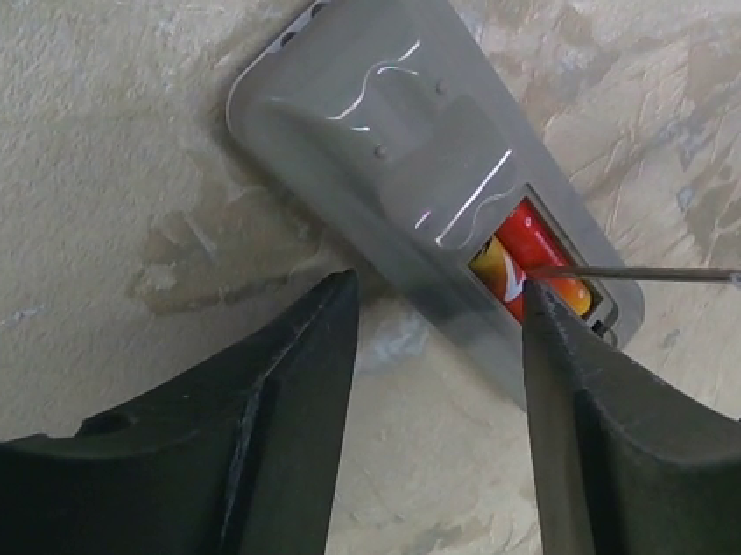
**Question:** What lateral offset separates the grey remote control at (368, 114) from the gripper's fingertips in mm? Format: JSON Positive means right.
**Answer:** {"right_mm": -11}

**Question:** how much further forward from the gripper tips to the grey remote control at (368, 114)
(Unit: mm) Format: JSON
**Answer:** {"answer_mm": 13}

